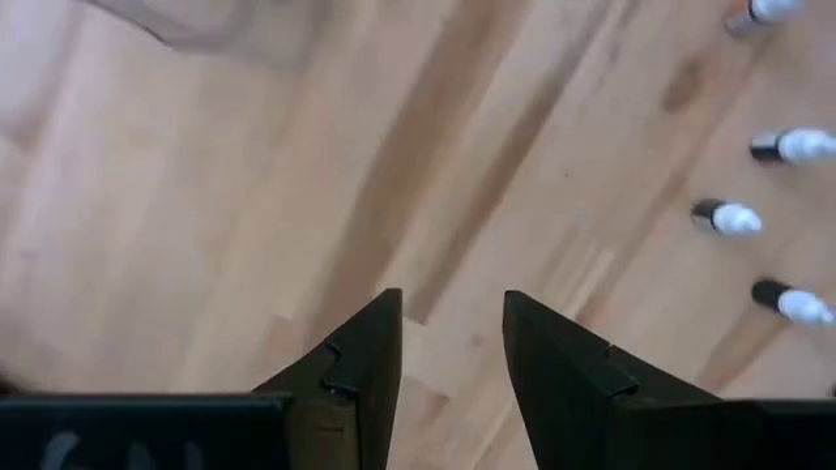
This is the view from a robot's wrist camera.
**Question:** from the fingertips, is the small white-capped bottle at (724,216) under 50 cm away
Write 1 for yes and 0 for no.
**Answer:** 1

